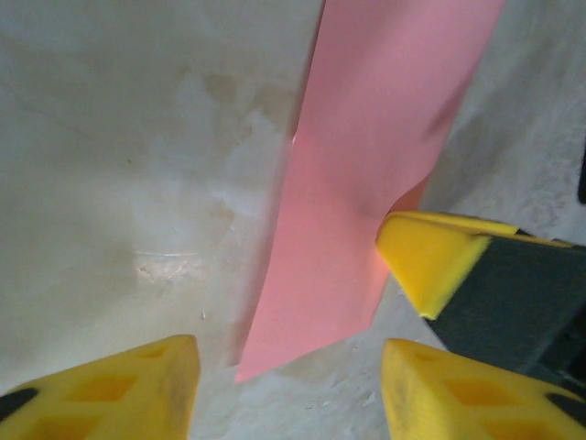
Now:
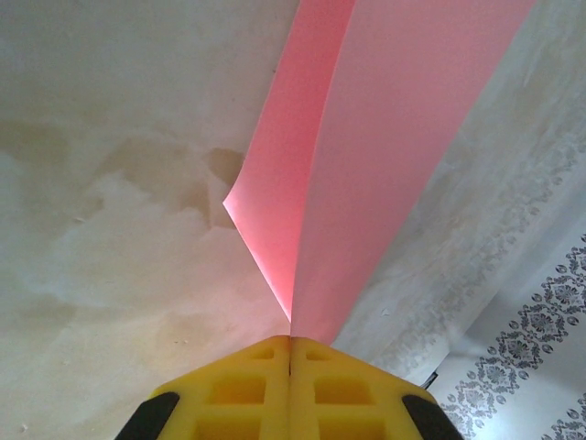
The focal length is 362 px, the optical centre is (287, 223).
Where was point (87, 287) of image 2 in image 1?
[241, 197]
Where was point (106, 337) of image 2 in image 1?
[250, 244]
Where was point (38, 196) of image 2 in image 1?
[220, 124]
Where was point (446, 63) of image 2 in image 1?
[458, 17]
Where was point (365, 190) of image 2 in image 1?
[413, 128]
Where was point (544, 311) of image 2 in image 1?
out of view
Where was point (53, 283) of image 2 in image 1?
[224, 191]
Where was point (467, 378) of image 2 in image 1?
hidden
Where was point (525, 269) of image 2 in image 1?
[582, 230]
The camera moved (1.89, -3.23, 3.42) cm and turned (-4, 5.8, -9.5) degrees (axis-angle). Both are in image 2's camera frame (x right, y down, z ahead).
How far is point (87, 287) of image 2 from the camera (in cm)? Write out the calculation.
Match in image 1: (241, 197)
Lens distortion: small
With the camera's turn undone = (241, 197) rotated by (4, -5.8, 9.5) degrees = (210, 160)
Parallax in y = 160 − 287 = -127 px
Pixels from centre = 160 − 223 = -63 px
Depth = (focal length × move down − pixels from centre × move ahead) / parallax = (362 × (-3.23) − (-63) × 3.42) / (-127) = (-1169.26 − (-215.46)) / (-127) = -953.8 / (-127) = 7.5 cm
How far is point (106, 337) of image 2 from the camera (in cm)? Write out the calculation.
Match in image 1: (250, 244)
Lens distortion: small
With the camera's turn undone = (250, 244) rotated by (4, -5.8, 9.5) degrees = (212, 209)
Parallax in y = 209 − 337 = -128 px
Pixels from centre = 209 − 223 = -14 px
Depth = (focal length × move down − pixels from centre × move ahead) / parallax = (362 × (-3.23) − (-14) × 3.42) / (-128) = (-1169.26 − (-47.88)) / (-128) = -1121.38 / (-128) = 8.8 cm
